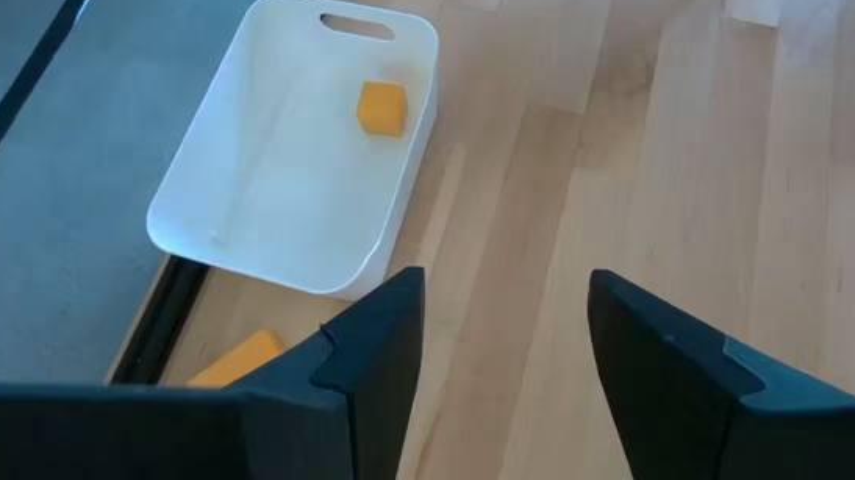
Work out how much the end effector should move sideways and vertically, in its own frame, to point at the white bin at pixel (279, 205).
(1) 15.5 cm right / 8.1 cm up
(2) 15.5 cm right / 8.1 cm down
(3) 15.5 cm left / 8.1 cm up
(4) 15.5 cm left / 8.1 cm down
(4)
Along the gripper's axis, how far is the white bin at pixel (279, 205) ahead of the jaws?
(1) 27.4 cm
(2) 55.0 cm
(1)
